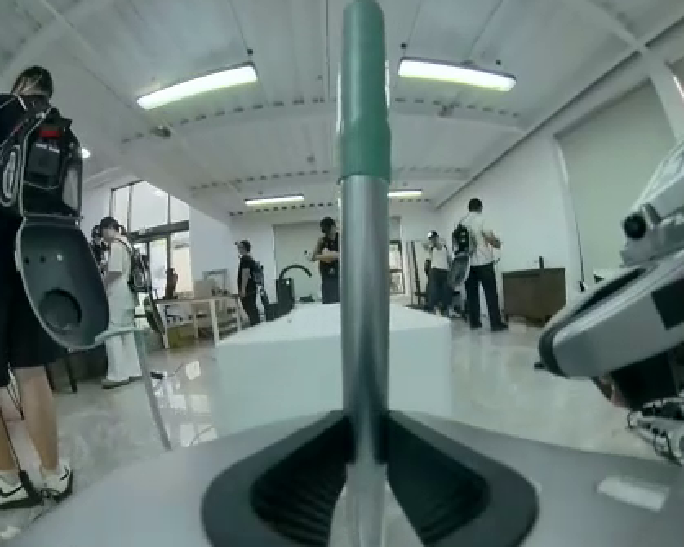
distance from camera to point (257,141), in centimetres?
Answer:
327.4 cm
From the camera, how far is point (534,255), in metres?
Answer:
2.992 m
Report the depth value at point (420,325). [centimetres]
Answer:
69.3 cm
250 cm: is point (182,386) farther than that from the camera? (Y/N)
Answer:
N
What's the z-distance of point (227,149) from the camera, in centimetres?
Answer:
334.8 cm
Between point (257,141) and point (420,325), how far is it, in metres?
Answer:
3.584 m
